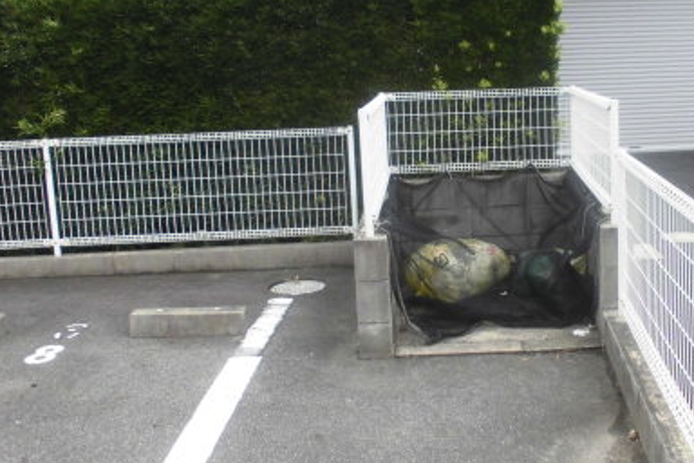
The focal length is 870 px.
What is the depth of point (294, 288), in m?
5.49
